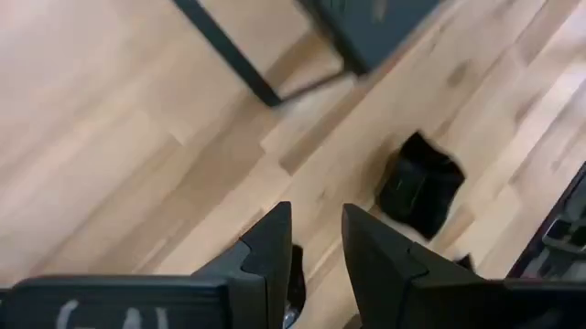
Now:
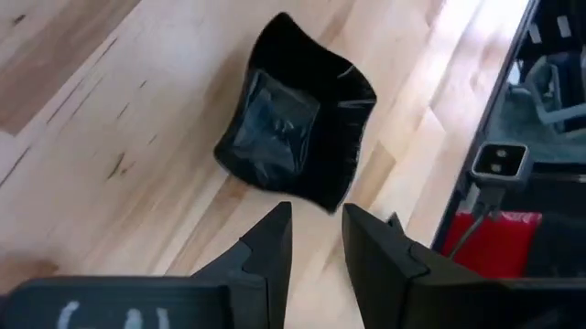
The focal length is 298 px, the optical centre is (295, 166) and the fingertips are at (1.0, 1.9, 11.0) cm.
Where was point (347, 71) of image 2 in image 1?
[446, 162]
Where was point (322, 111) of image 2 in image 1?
[428, 179]
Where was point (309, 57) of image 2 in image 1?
[427, 153]
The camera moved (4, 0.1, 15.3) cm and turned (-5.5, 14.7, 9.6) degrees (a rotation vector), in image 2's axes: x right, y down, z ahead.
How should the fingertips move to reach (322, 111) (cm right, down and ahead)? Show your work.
Same point in image 1: (428, 179)
Lens distortion: small
With the camera's turn undone = (428, 179) rotated by (5.5, -14.7, -9.6) degrees = (343, 136)
Parallax in y = 136 - 111 = 25 px
Pixels from centre = 136 - 166 = -30 px
Depth = (focal length * move down - pixels from centre * move ahead) / parallax = (298 * 0.1 - (-30) * 15.3) / 25 = (29.8 - (-459)) / 25 = 488.8 / 25 = 19.6 cm
Right of the camera = (x - centre x) * depth / focal length = (322 - 295) * 19.6 / 298 = 1.8 cm
Down from the camera = (y - centre y) * depth / focal length = (111 - 166) * 19.6 / 298 = -3.6 cm
Offset = (right, down, depth) - fingertips = (1.8, -3.6, 19.6) - (1.0, 1.9, 11.0) = (0.8, -5.5, 8.6) cm
If I closed now, would that point be between the fingertips? no
